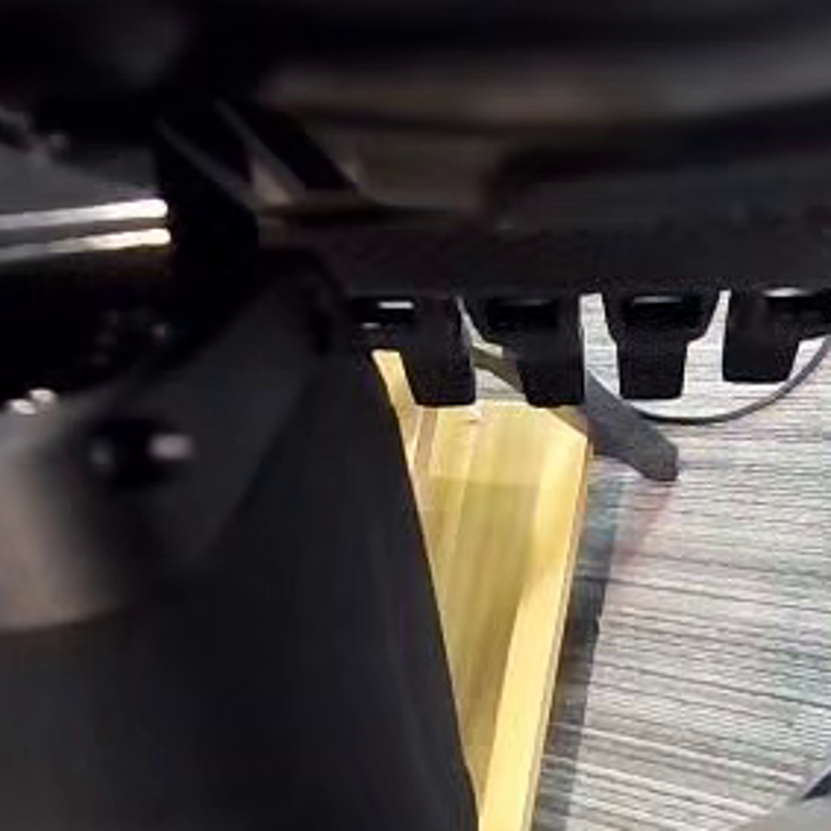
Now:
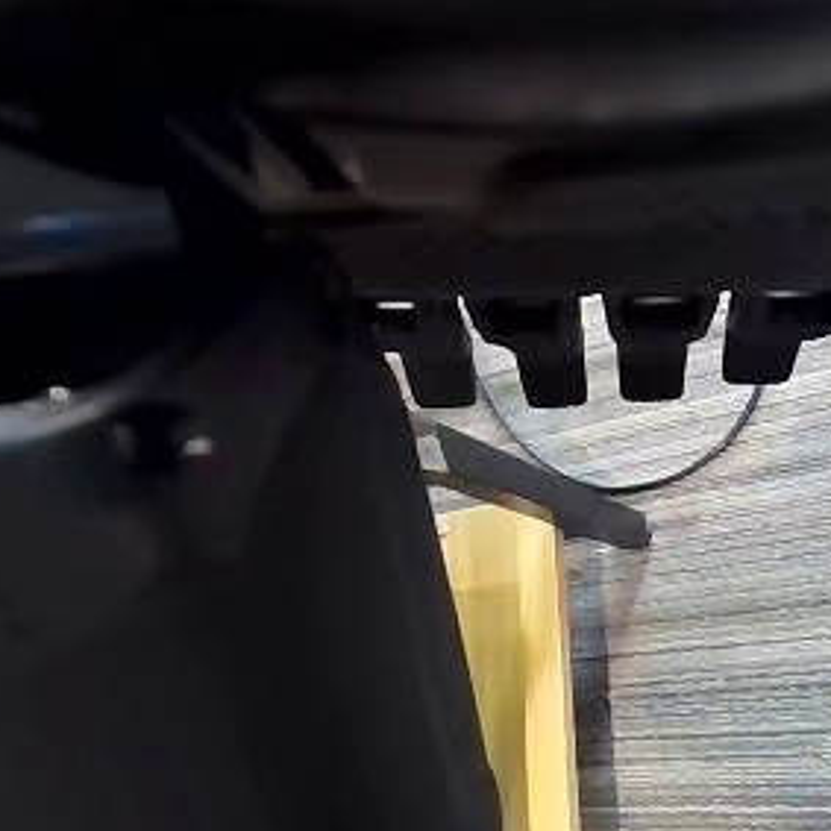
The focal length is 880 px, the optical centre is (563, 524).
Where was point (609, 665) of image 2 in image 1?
[607, 589]
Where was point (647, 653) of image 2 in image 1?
[647, 586]
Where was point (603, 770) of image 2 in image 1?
[577, 689]
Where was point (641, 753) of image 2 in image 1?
[618, 681]
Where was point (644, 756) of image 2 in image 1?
[620, 684]
